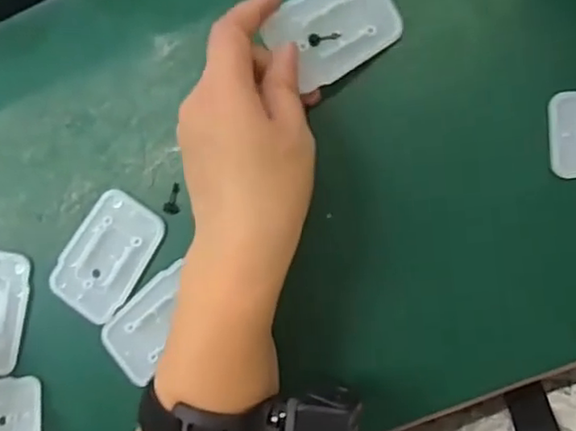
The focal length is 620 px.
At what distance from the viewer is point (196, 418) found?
275mm

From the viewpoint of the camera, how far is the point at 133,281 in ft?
1.144

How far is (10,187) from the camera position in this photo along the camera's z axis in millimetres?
366

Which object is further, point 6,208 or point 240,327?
point 6,208

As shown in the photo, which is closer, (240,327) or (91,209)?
(240,327)

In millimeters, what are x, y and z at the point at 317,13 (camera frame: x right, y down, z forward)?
(16, -104, 319)

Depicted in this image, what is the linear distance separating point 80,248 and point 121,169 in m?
0.050

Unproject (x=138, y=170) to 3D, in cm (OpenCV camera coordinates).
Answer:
(-8.3, -2.5, 35.0)

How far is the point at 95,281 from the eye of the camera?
13.88 inches

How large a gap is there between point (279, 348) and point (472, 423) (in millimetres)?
147

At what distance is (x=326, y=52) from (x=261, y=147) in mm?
80

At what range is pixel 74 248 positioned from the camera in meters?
0.353

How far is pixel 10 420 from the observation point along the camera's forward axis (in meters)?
0.351

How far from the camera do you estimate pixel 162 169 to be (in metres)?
0.349

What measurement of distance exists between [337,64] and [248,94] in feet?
0.221

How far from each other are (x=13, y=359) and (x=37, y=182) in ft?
0.335

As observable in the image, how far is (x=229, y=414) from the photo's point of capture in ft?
0.904

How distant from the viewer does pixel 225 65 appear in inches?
11.04

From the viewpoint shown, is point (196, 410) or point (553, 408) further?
point (553, 408)

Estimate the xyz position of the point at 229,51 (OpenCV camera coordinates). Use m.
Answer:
(-0.026, -0.075, 0.284)

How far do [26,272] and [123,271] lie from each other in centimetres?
5.9
